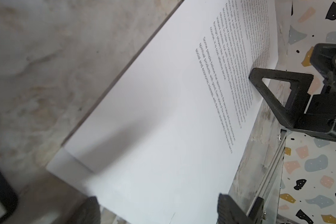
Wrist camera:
How far is the text sheet seen at (x=155, y=138) from the end of the gripper fingers? No need to be exact.
Answer:
42 mm from the fingertips.
